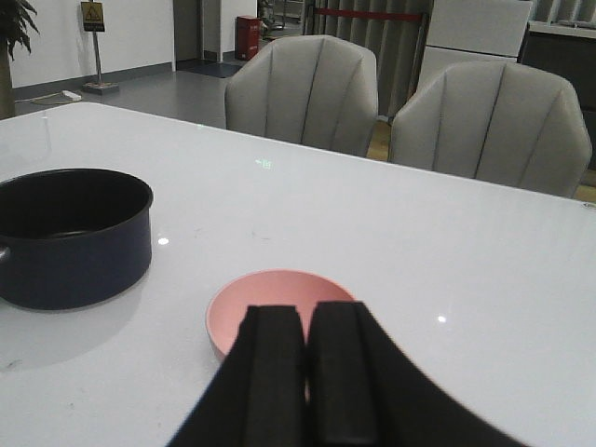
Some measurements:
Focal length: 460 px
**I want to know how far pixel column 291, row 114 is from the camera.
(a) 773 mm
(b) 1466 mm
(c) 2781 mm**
b

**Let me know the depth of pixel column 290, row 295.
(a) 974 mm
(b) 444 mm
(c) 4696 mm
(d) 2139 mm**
b

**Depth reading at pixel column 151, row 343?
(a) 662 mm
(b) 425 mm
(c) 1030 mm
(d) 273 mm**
b

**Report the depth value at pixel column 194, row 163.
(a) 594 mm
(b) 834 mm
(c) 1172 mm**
b

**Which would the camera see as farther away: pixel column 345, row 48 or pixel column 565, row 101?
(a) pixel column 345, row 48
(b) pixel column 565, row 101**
a

